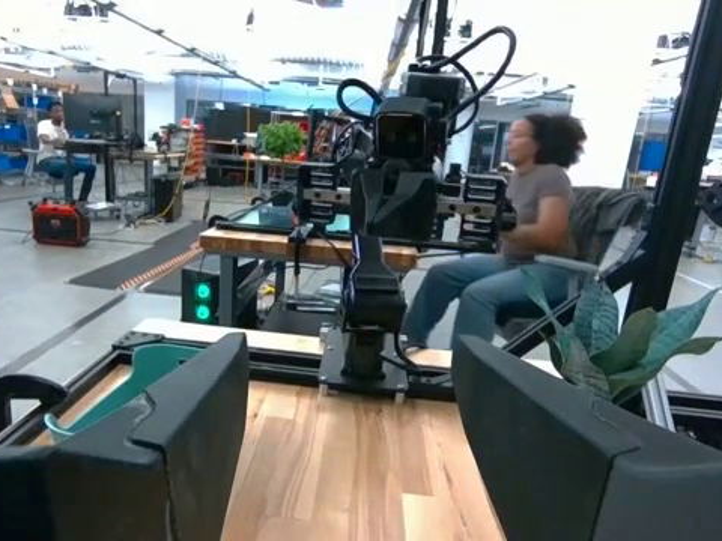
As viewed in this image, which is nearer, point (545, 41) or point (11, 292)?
point (11, 292)

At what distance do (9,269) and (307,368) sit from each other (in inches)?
150.62

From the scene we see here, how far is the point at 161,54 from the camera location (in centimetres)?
489.1

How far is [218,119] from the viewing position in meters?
5.129

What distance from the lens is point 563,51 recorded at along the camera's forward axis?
4605mm

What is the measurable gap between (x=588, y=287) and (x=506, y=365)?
0.565 meters

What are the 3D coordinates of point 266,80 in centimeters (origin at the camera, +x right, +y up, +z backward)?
(-98.8, 198.2, -501.0)

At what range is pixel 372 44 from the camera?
492.5cm

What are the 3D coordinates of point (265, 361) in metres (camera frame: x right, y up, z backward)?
(-0.146, -0.137, -0.726)

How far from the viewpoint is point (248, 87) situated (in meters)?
5.074

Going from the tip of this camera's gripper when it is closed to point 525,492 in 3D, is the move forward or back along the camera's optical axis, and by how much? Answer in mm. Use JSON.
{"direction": "back", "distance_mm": 31}

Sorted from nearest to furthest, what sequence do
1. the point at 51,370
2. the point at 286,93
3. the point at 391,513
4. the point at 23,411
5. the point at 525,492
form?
1. the point at 525,492
2. the point at 391,513
3. the point at 23,411
4. the point at 51,370
5. the point at 286,93

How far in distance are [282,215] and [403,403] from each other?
4.542 ft

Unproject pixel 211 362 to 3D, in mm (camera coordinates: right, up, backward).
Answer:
(-27, -17, -86)

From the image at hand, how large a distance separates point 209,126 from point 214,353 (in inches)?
218.15

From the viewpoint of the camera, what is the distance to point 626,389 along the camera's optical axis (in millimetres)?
522

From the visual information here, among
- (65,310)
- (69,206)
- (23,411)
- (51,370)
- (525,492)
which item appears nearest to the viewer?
(525,492)

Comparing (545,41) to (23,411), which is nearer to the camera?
(23,411)

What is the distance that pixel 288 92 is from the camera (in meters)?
5.073

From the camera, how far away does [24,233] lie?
4524 mm

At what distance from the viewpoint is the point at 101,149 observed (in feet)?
16.084

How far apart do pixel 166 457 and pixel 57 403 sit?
1.987 feet

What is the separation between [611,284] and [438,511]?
36.7 cm

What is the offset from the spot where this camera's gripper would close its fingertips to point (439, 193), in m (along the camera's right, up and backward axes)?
(0.069, 0.090, -0.337)

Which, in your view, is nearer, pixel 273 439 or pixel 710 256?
pixel 273 439

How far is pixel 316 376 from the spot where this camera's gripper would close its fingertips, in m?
0.603

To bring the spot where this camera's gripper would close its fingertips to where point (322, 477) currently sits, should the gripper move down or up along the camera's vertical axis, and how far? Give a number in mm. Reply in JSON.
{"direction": "down", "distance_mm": 198}
